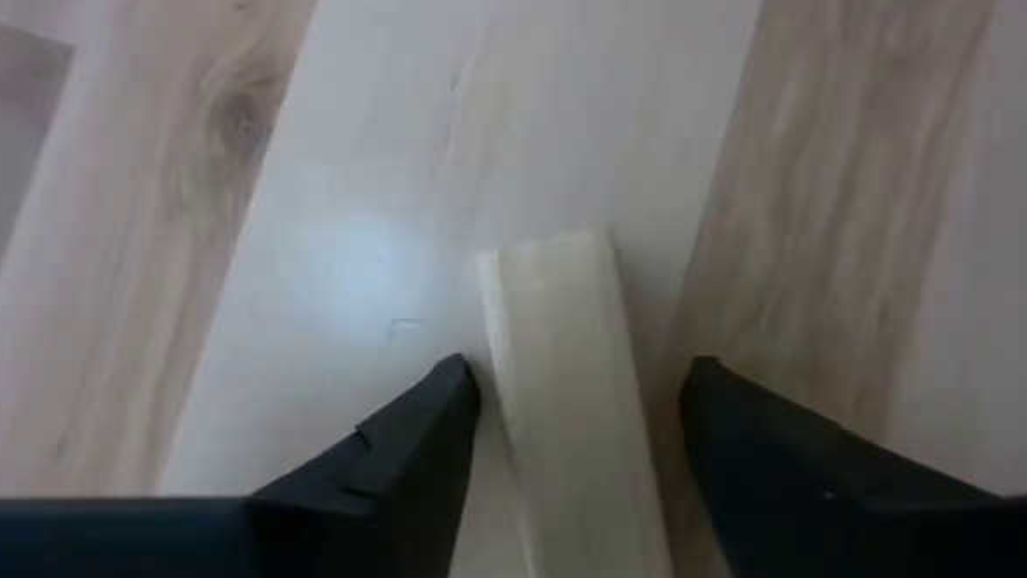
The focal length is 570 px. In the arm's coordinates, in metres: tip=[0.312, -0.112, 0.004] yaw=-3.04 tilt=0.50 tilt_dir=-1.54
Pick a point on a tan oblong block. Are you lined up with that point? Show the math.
Tan oblong block: pixel (570, 413)
Going straight down, the gripper lands at: (574, 387)
Error right in the image ≈ -0.003 m
Error up in the image ≈ -0.004 m
Image right, in the arm's axes = (cos(yaw), sin(yaw)) = (cos(-3.04), sin(-3.04)) = (-0.995, -0.101)
Image up, in the arm's axes = (-sin(yaw), cos(yaw)) = (0.101, -0.995)
Move = error right × image right + error up × image up = -0.003 × (-0.995, -0.101) + (-0.004) × (0.101, -0.995) = (0.003, 0.004) m
Target = tip + move = (0.312, -0.112) + (0.003, 0.004) = (0.315, -0.108) m
Distance to move = √(0.003² + 0.004²) = 0.005 m
Lined up (within 0.02 m)? 0.005 < 0.02, so yes
